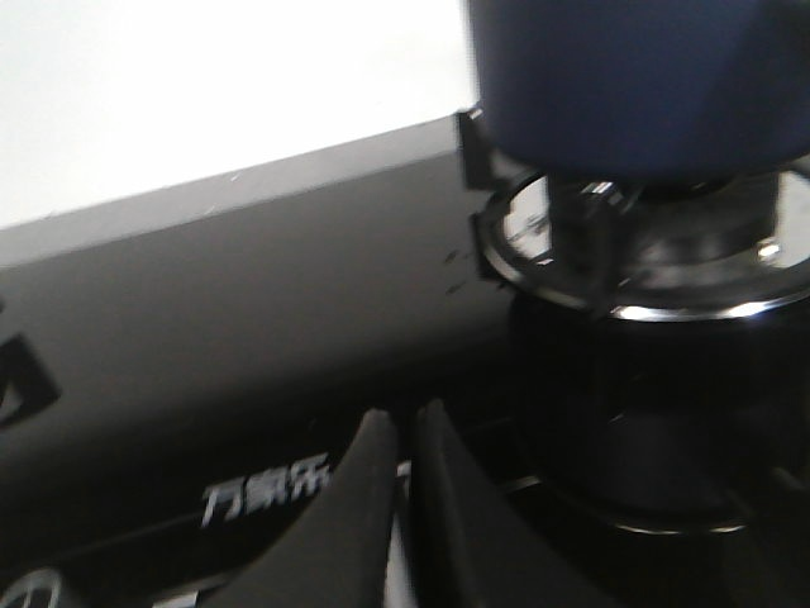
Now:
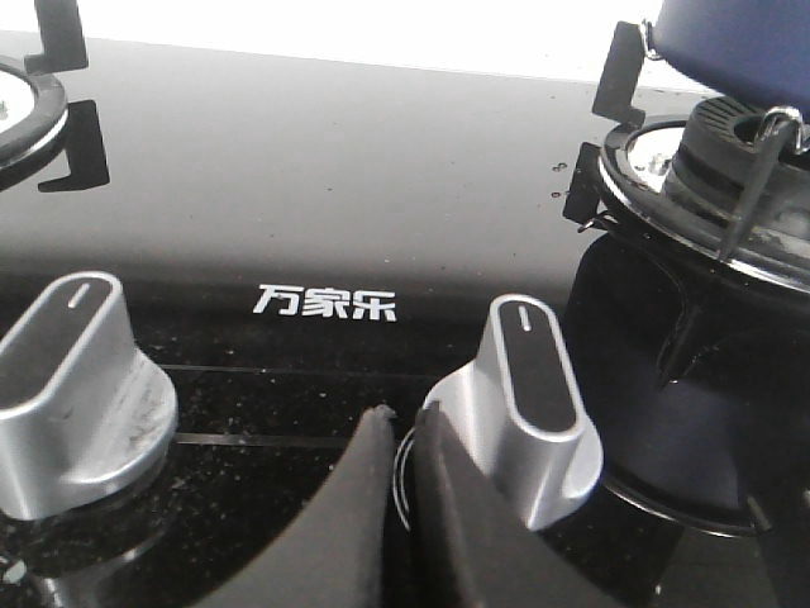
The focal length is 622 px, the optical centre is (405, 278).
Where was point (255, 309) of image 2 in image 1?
[201, 524]
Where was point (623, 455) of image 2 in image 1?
hidden
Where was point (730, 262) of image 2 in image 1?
[614, 313]
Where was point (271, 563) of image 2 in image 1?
on the gripper
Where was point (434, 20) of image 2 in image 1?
[317, 129]
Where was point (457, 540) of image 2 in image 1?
on the gripper
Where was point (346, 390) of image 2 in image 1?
hidden
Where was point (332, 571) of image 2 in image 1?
on the gripper
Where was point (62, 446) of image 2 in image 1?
out of view
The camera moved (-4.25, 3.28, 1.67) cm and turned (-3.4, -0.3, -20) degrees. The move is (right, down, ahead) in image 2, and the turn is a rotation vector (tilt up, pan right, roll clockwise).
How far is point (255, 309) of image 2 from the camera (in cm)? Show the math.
Same point in image 1: (201, 524)
Lens distortion: small
Corrected for the turn = (201, 524) rotated by (3.4, 0.3, 20) degrees = (144, 401)
Shift in x = 144 - 255 = -111 px
Pixels from centre = 144 - 405 = -261 px
Depth = (focal length * move right - pixels from centre * move ahead) / shift = (622 * (-4.25) - (-261) * 1.67) / (-111) = (-2643.5 - (-435.87)) / (-111) = -2207.63 / (-111) = 19.9 cm
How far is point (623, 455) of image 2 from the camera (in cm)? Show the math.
Same point in image 1: hidden, so can't triangulate
Depth by eye: about 16.3 cm
